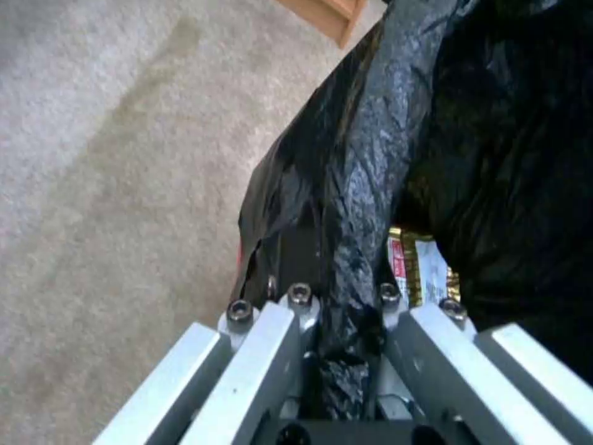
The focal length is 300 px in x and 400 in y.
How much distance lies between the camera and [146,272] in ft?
1.151

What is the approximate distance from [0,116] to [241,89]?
32.1 cm

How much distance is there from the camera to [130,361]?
1.018ft

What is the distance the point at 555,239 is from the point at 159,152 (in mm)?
432

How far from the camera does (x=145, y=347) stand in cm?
32.1

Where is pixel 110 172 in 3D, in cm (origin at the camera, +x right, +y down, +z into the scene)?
(-23.6, -4.7, 38.0)

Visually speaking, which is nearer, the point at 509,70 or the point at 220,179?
the point at 509,70

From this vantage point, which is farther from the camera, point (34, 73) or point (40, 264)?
point (34, 73)

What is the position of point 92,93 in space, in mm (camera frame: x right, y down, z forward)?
(-282, -133, 412)

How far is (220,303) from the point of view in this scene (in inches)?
14.66

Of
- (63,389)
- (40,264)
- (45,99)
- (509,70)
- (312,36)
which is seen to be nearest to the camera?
(509,70)

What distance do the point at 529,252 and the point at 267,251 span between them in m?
0.191

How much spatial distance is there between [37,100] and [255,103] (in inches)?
11.88

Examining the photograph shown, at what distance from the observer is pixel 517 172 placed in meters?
0.206

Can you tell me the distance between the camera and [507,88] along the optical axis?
185mm

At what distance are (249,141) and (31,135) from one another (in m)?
0.278

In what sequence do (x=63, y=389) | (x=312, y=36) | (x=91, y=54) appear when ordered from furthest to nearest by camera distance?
1. (x=312, y=36)
2. (x=91, y=54)
3. (x=63, y=389)

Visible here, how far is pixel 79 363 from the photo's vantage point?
0.292 m

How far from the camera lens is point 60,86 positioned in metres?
0.398

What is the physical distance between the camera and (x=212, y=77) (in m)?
0.518

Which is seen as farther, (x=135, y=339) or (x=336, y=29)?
(x=336, y=29)

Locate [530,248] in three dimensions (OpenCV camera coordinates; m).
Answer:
(0.161, 0.014, 0.207)

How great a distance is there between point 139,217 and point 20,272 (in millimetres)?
118
